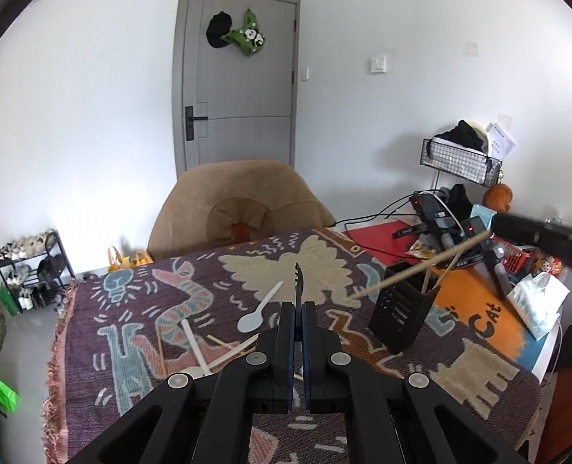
[request] What's the camera's distance to the point at (118, 91)? Tell me briefly.
[reply] 114.2 centimeters from the camera.
[request] Which is at a greater distance from the camera, the point at (391, 49) or the point at (358, 180)? Tell me briefly.
[reply] Looks like the point at (358, 180).
[request] Find the real distance, not the image one, between the point at (169, 307) and the point at (118, 91). Tell me briefly.
[reply] Approximately 152.9 centimeters.
[request] Need to know if the point at (279, 48) is further from the camera than the point at (169, 307). Answer yes or no.
[reply] yes
[request] In this picture, how far from the camera is the point at (118, 378)? Tell me briefly.
[reply] About 26.2 centimeters from the camera.
